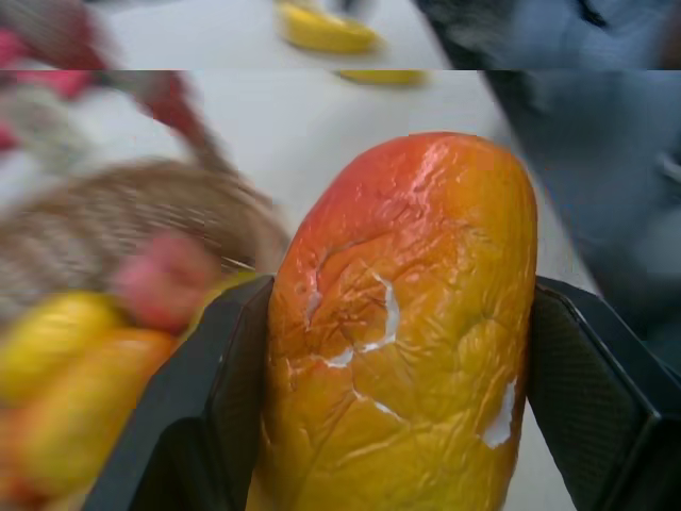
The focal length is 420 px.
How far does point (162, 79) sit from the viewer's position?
0.187m

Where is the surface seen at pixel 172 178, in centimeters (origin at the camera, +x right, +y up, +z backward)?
(-9.9, 4.6, -24.4)

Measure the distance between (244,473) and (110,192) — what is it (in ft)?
0.764

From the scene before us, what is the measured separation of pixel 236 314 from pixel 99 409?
0.147 m

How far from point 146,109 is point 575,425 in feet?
0.663

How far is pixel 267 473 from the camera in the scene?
7.2 cm

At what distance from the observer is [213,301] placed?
81 millimetres

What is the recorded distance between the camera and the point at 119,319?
245 millimetres

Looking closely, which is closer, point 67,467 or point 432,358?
point 432,358

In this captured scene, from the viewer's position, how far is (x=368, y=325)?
0.230 ft

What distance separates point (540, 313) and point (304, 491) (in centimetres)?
5.3

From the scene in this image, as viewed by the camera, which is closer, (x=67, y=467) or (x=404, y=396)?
(x=404, y=396)

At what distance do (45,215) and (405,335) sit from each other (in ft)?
0.845

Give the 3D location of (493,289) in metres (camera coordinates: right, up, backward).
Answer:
(0.026, -0.005, -0.072)

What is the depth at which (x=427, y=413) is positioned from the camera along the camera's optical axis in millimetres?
65

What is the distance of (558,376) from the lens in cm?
7.2

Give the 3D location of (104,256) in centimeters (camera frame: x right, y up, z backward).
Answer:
(-15.4, 0.1, -27.0)

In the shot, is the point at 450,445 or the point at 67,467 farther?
the point at 67,467

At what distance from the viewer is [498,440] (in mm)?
67

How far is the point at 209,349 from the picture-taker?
0.067m
